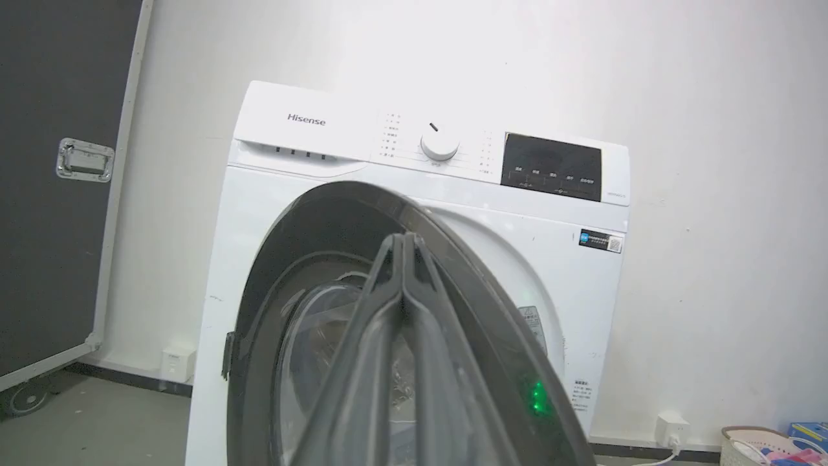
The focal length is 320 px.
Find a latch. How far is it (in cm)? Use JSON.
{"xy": [85, 157], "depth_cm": 82.1}
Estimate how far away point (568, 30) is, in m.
0.952
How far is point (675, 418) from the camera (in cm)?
100.6
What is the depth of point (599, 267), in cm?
46.0
